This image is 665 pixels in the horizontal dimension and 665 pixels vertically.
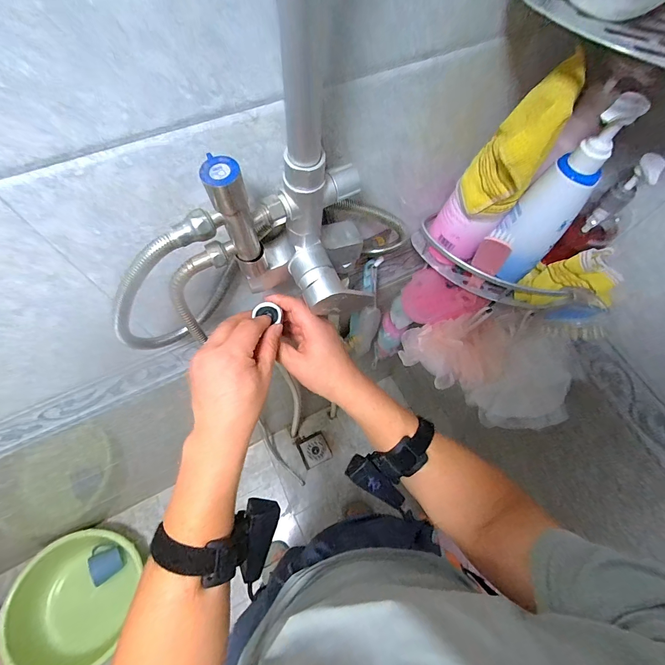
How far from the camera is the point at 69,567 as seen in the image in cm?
111.0

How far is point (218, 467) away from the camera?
12.01 inches

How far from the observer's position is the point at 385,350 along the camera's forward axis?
838 mm

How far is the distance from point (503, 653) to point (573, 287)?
383 mm

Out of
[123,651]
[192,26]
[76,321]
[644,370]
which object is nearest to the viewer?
[192,26]

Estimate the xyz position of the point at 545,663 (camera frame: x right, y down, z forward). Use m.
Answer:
(0.121, 0.188, 0.200)

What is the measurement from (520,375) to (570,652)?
1.245 feet

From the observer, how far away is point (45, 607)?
1052mm

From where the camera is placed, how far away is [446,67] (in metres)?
0.31

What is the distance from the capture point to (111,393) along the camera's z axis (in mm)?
509

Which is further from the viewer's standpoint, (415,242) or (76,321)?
(415,242)

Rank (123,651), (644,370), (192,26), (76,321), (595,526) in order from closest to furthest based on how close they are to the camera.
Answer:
(192,26), (123,651), (76,321), (644,370), (595,526)

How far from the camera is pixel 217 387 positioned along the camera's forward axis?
31.3 centimetres

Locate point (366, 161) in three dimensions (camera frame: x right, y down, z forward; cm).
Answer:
(3.5, -17.3, 35.7)

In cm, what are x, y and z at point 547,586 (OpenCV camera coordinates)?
(16.1, 19.1, 26.5)

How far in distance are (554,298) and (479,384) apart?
0.17 m

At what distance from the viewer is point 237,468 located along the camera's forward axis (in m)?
0.32

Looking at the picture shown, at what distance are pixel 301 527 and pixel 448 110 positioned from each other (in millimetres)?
1295

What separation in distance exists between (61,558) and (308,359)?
1.28 meters

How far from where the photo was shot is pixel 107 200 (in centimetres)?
26.7

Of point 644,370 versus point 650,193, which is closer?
point 650,193

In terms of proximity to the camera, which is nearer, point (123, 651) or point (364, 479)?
point (123, 651)

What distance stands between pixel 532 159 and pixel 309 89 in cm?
22.3
